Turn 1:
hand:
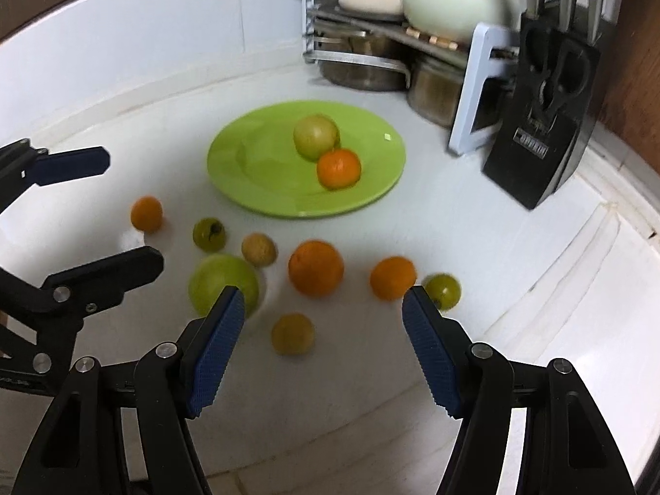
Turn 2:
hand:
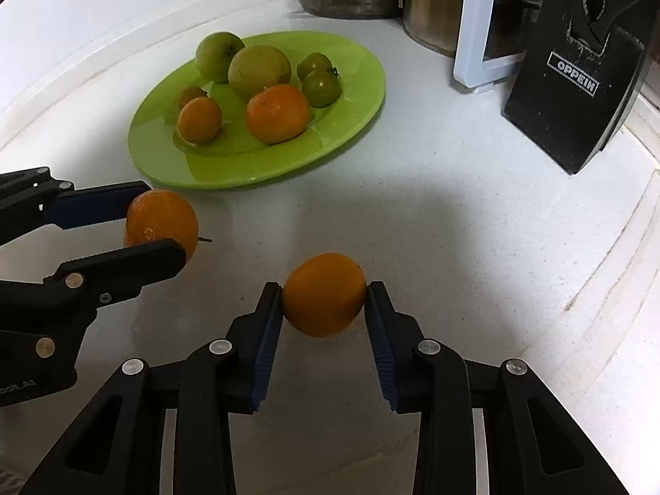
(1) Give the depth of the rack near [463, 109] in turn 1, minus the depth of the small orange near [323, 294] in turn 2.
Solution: 7.2in
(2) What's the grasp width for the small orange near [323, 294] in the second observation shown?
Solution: around 1.4in
